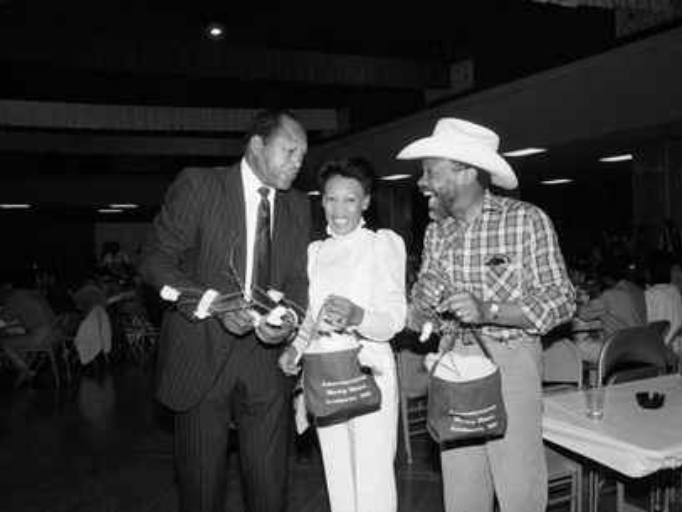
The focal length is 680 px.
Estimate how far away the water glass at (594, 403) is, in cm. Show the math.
Edges: (593, 386), (596, 420)
True span ~ 13.0 cm
Apparent span = sqrt((596 - 593)**2 + (420 - 386)**2) = 34 px
Distance = focal length * true span / apparent span = 680 * 13.0 / 34 = 260.0 cm
